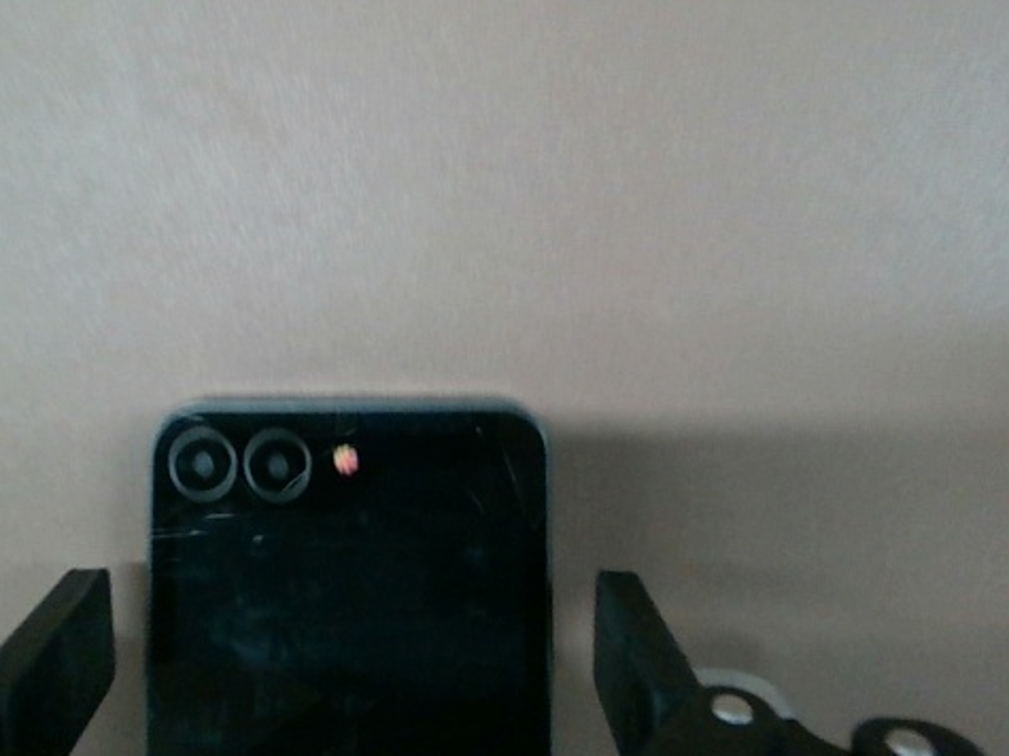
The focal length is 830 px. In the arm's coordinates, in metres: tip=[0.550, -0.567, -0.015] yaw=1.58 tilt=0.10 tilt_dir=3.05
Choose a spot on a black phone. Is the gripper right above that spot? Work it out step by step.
Black phone: pixel (349, 576)
Going straight down, the gripper lands at: (354, 590)
Error right in the picture ~ 0.000 m
Error up in the picture ~ 0.008 m
Picture right, in the arm's axes = (cos(yaw), sin(yaw)) = (cos(1.58), sin(1.58)) = (-0.009, 1.000)
Picture up, in the arm's axes = (-sin(yaw), cos(yaw)) = (-1.000, -0.009)
Move = error right * picture right + error up * picture up = 0.000 * (-0.009, 1.000) + 0.008 * (-1.000, -0.009) = (-0.008, 0.000) m
New position = tip + move = (0.550, -0.567) + (-0.008, 0.000) = (0.542, -0.567) m
Distance to move = sqrt((-0.008)**2 + 0.000**2) = 0.008 m
Lined up (within 0.02 m)? 0.008 < 0.02, so yes
